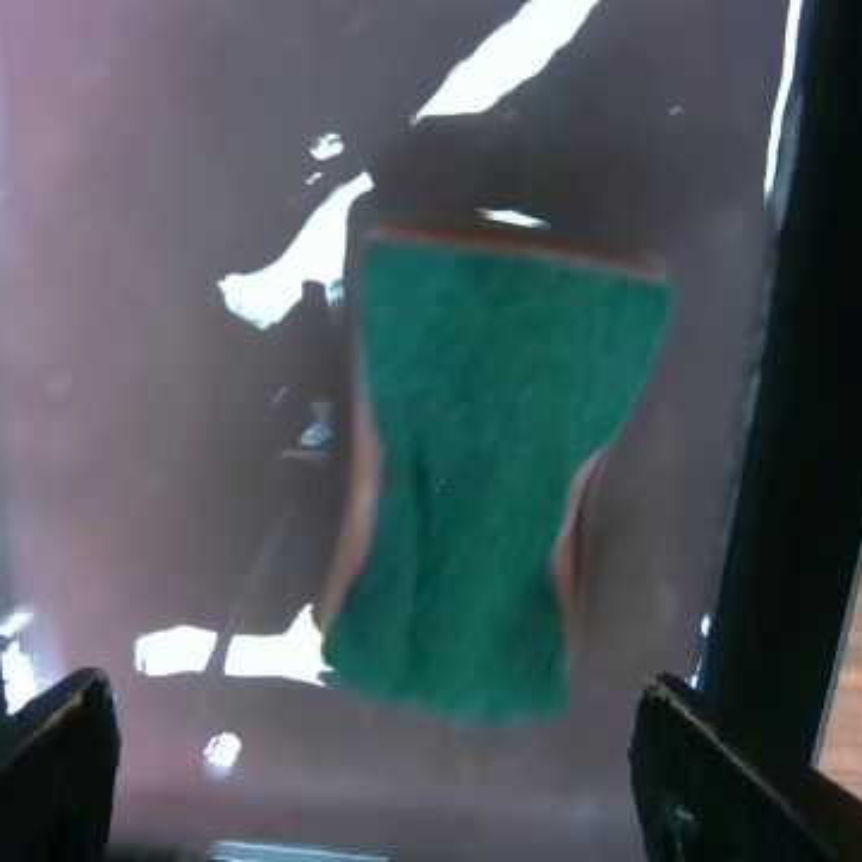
For alignment with the green sponge at column 508, row 326, the direction of travel is right.
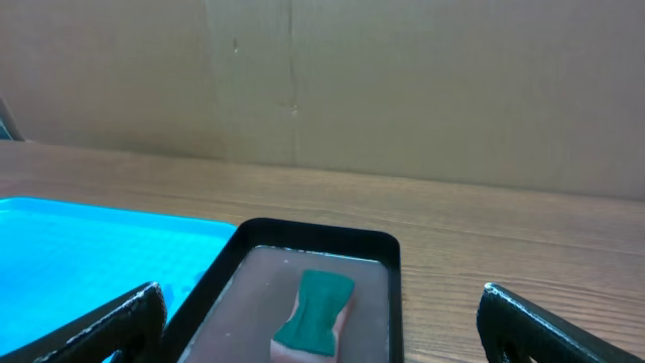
For alignment with the green sponge at column 305, row 334, the direction of travel is left.
